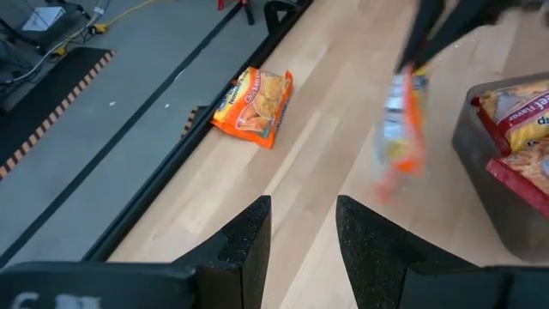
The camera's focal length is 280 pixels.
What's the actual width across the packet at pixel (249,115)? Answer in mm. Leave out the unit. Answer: 97
